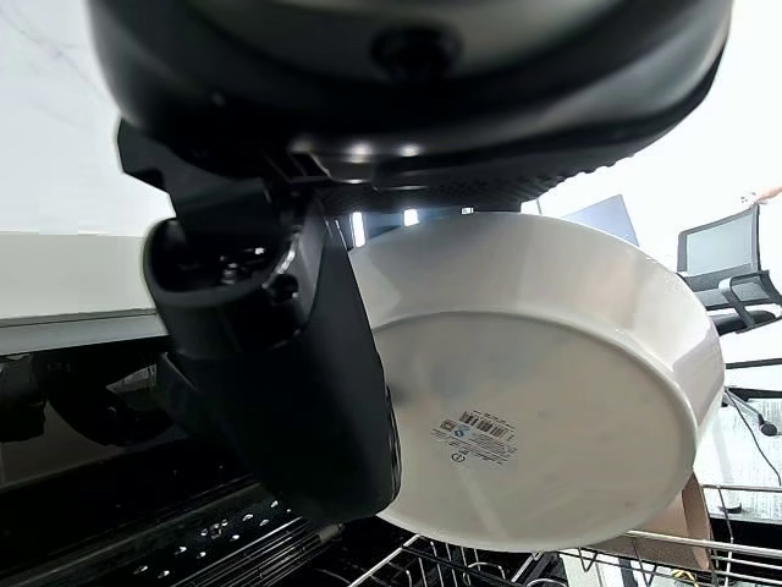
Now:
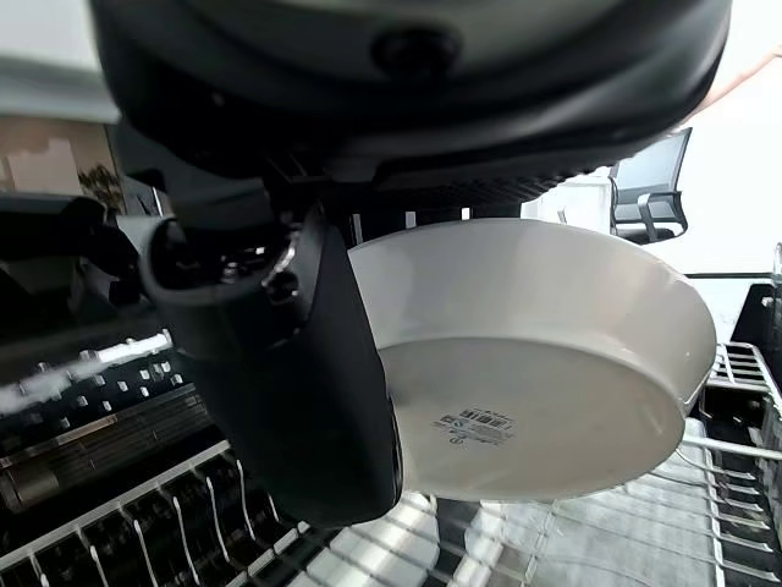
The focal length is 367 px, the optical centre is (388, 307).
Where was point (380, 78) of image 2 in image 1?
on the gripper
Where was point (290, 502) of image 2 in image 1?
on the gripper
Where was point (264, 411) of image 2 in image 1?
on the gripper
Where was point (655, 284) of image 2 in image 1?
moved
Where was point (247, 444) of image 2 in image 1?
on the gripper
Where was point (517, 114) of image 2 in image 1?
on the gripper
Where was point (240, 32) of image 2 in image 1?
on the gripper
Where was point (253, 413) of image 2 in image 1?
on the gripper
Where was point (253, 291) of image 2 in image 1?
on the gripper
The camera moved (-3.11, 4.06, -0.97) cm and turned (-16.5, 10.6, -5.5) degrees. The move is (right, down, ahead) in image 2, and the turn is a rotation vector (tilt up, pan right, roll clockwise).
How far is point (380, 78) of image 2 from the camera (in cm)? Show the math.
Same point in image 1: it moves with the camera, so can't triangulate
Estimated depth ≈ 4.4 cm
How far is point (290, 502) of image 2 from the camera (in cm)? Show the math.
Same point in image 1: it moves with the camera, so can't triangulate
Estimated depth ≈ 7.9 cm
